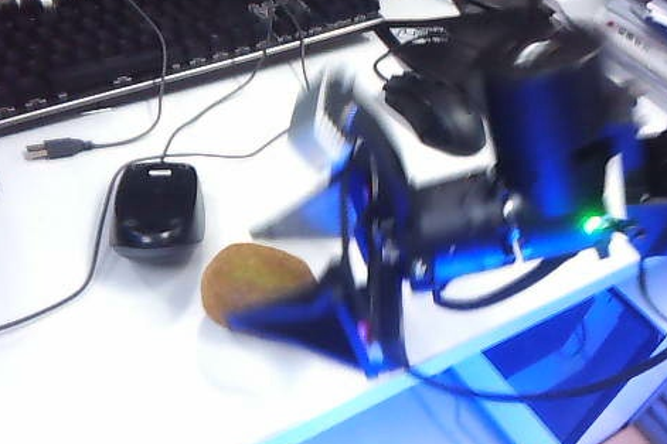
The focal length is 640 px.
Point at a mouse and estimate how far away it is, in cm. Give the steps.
Location: (157, 208)
Endpoints: (113, 212), (203, 212)
Apparent size = 203 - 113 = 90 px
Actual size ≈ 5.5 cm
Depth = focal length × actual size / apparent size = 640 × 5.5 / 90 = 39.1 cm
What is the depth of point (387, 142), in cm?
32.1
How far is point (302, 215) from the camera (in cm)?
39.4
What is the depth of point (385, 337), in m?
0.295
